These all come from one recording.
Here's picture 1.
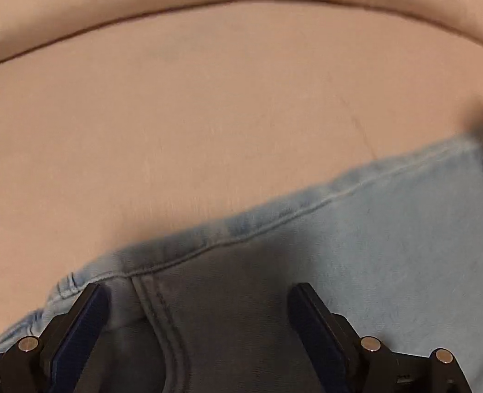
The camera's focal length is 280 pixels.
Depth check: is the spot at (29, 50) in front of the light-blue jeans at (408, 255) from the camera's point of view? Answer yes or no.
No
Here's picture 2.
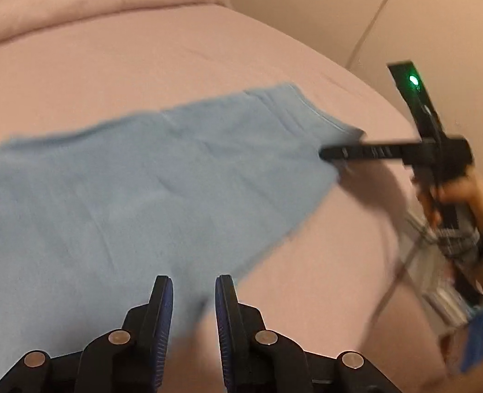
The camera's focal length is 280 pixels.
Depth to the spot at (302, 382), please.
0.055 meters
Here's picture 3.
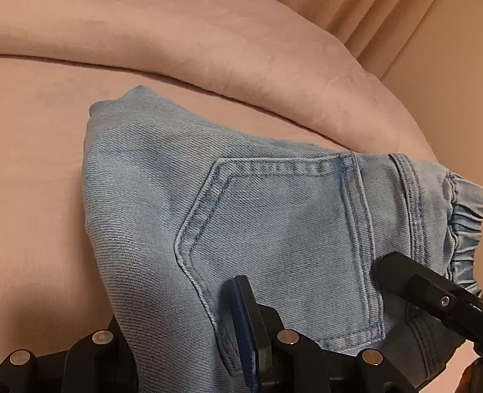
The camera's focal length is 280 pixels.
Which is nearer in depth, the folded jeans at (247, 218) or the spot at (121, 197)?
The spot at (121, 197)
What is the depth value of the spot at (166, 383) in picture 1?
0.099 meters
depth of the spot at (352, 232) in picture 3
0.159 meters
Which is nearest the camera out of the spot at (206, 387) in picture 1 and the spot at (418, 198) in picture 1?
The spot at (206, 387) in picture 1
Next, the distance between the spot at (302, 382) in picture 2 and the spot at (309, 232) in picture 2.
0.195 meters
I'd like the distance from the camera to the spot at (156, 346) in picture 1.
0.106 meters
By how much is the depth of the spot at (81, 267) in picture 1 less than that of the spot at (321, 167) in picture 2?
0.191 meters
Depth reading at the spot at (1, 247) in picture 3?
0.122 meters
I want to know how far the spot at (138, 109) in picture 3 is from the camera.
0.137 meters
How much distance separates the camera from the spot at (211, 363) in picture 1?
0.105 meters
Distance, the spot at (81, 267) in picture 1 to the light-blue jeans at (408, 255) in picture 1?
0.168 meters
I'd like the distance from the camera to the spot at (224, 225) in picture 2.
0.220 meters
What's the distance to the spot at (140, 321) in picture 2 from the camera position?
0.078 meters
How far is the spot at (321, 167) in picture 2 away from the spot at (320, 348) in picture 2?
0.193 meters
